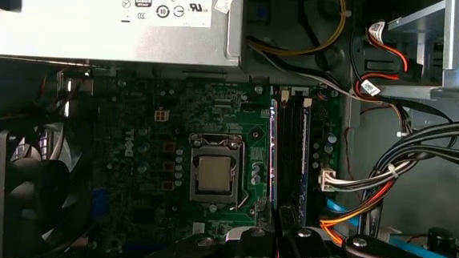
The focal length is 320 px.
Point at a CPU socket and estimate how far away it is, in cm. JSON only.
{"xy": [216, 153], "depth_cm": 30.2}
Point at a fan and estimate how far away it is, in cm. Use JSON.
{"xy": [46, 177], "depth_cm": 20.1}
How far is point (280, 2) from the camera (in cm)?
31.5
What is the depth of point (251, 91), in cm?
30.6
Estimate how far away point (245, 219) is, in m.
0.31
